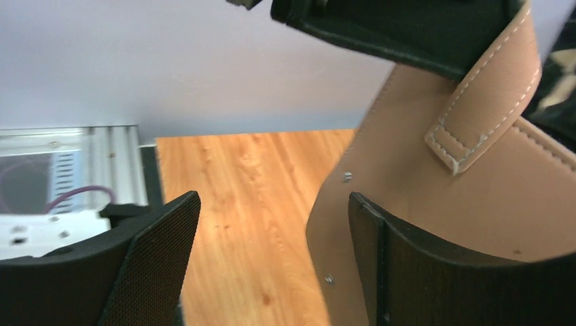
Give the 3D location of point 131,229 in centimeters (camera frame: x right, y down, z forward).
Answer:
(-5.0, 2.2, 9.5)

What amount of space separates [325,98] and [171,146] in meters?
0.37

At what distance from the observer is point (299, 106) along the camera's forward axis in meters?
0.69

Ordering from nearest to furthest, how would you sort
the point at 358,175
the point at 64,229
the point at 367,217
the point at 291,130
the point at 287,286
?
the point at 367,217, the point at 358,175, the point at 64,229, the point at 287,286, the point at 291,130

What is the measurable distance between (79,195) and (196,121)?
0.25 meters

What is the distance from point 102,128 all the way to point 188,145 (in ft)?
0.51

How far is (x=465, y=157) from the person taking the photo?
0.351ft

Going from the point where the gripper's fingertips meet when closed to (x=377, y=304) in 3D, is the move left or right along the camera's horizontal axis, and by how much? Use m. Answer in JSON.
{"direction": "right", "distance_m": 0.039}

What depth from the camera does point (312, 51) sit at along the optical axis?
1.944 feet

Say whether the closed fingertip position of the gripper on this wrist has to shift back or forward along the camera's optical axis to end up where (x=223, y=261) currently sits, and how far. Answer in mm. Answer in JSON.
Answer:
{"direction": "forward", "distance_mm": 297}

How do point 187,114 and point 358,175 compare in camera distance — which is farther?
point 187,114

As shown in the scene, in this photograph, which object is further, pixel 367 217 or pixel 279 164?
pixel 279 164

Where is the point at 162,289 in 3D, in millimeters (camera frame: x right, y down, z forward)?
(-45, 46, 105)

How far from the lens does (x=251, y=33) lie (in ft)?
1.68

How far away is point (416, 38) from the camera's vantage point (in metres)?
0.09

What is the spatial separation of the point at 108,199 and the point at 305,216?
1.086 ft

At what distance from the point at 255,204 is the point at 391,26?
18.36 inches

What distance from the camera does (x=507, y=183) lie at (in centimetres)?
9.9

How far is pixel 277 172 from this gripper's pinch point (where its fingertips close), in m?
0.45

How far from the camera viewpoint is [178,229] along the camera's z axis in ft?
0.40

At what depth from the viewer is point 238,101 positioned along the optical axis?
0.61 m

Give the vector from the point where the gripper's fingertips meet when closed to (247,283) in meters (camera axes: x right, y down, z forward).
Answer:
(-0.050, 0.163, 0.285)

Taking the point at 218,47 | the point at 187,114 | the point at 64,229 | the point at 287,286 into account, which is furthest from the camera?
the point at 187,114

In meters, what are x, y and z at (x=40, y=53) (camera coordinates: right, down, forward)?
(-0.350, -0.153, 0.413)

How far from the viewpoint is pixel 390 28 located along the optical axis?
9.2cm

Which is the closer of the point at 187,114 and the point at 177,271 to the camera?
the point at 177,271

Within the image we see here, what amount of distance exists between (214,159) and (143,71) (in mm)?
197
